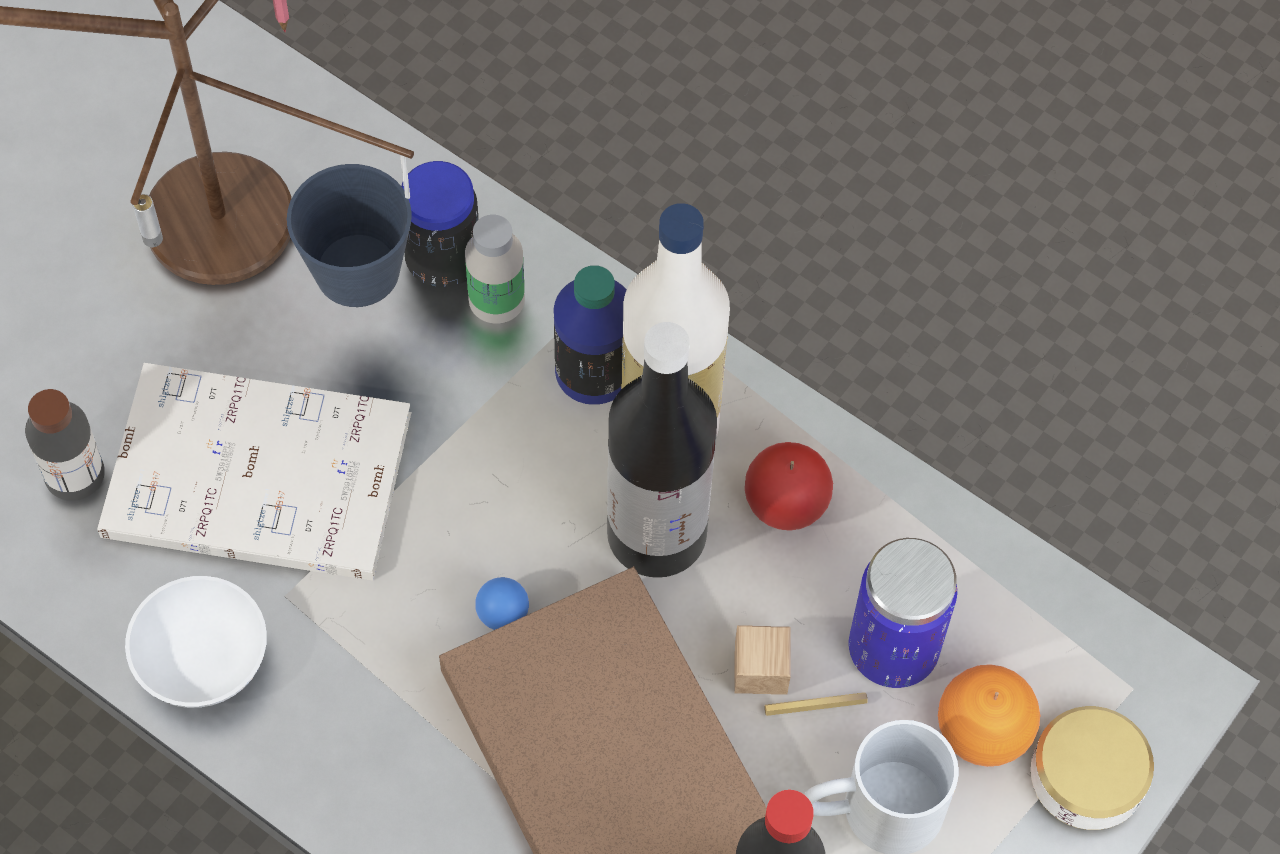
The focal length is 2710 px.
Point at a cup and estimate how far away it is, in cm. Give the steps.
Location: (351, 232)
Edge pixels: (321, 170), (391, 290)
Apparent size = √((391 − 321)² + (290 − 170)²) = 139 px
Real size ≈ 10.3 cm
Depth = focal length × real size ÷ apparent size = 2710 × 10.3 ÷ 139 = 200.8 cm
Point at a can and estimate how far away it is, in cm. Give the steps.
Location: (1092, 768)
Edge pixels: (1064, 822), (1119, 713)
Apparent size = √((1119 − 1064)² + (822 − 713)²) = 122 px
Real size ≈ 8.9 cm
Depth = focal length × real size ÷ apparent size = 2710 × 8.9 ÷ 122 = 197.7 cm
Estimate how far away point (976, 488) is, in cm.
291.6
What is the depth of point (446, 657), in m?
1.974
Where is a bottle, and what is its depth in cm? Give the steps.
Location: (660, 461)
Edge pixels: (608, 449), (714, 450)
Apparent size = √((714 − 608)² + (450 − 449)²) = 106 px
Real size ≈ 7.4 cm
Depth = focal length × real size ÷ apparent size = 2710 × 7.4 ÷ 106 = 189.2 cm
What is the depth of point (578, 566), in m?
2.044
